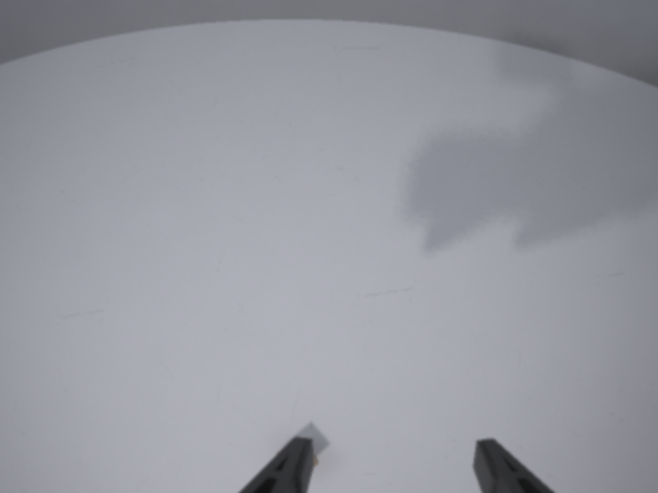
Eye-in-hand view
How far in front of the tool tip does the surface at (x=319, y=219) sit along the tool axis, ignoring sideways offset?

213mm.

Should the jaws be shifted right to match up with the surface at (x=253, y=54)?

No.

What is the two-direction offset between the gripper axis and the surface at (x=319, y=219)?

Left 53mm and up 72mm.

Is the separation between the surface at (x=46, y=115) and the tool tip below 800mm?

Yes.

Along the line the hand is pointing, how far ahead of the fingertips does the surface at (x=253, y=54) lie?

256mm.

